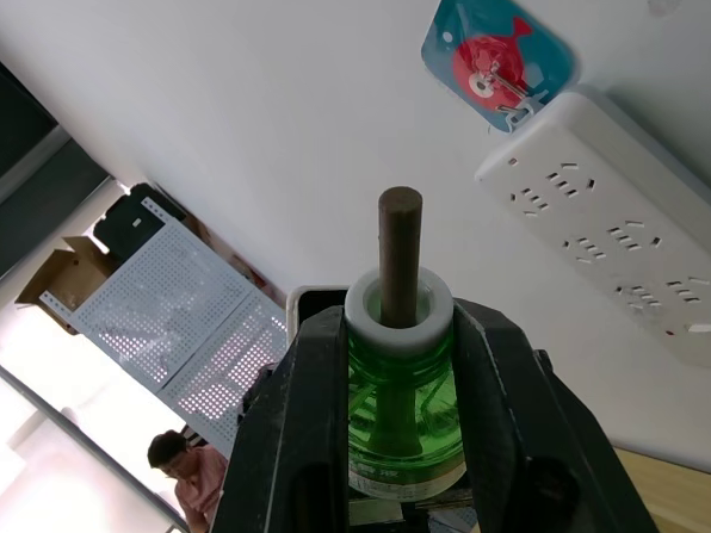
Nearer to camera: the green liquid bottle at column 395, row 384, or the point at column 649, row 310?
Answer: the green liquid bottle at column 395, row 384
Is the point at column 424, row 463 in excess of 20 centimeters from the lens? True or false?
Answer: false
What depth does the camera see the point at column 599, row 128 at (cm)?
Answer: 19.9 centimeters
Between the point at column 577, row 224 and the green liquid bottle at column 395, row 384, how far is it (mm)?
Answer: 194 millimeters
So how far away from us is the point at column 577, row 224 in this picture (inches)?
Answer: 9.7 inches
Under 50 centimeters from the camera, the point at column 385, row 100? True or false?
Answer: true
